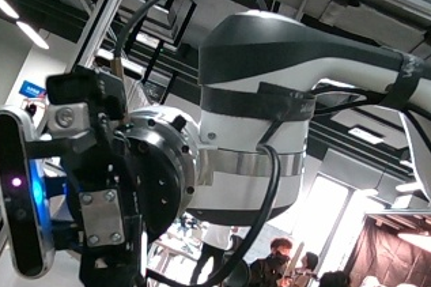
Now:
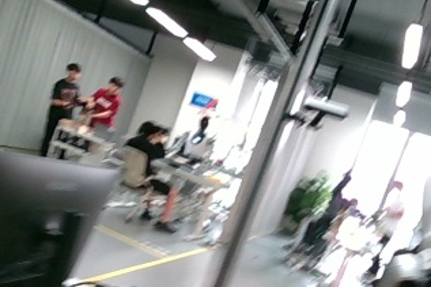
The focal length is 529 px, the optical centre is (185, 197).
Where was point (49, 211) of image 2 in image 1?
out of view
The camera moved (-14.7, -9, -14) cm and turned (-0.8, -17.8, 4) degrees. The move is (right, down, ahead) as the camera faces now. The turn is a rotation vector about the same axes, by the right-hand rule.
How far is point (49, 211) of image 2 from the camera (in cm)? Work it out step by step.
Same point in image 1: out of view, so can't triangulate
Depth by eye ≈ 106.1 cm
